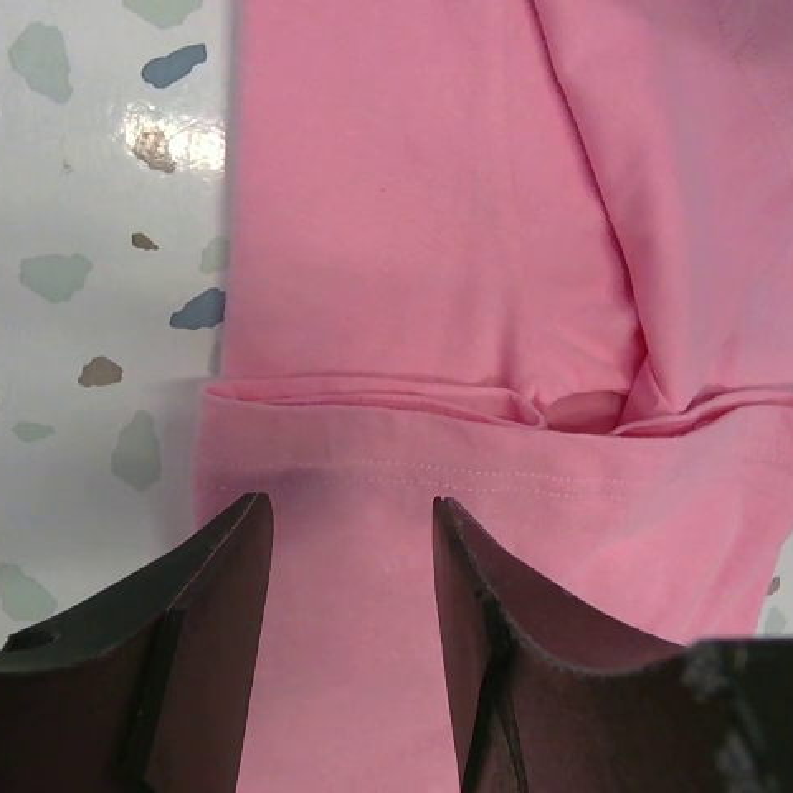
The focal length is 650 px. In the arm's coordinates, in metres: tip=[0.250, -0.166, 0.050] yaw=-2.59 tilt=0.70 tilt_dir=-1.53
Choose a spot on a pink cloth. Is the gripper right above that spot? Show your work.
Pink cloth: at (537, 227)
Going straight down, the gripper lands at: (313, 468)
Gap right in the picture ≈ 0.078 m
Gap up in the picture ≈ 0.064 m
Picture right, in the arm's axes = (cos(yaw), sin(yaw)) = (cos(-2.59), sin(-2.59)) = (-0.852, -0.524)
Picture up, in the arm's axes = (-sin(yaw), cos(yaw)) = (0.524, -0.852)
Move = gap right × picture right + gap up × picture up = 0.078 × (-0.852, -0.524) + 0.064 × (0.524, -0.852) = (-0.033, -0.095) m
New position = tip + move = (0.250, -0.166) + (-0.033, -0.095) = (0.217, -0.261) m
Distance to move = √((-0.033)² + (-0.095)²) = 0.101 m
Lined up (within 0.02 m)? 0.101 ≥ 0.02, so no
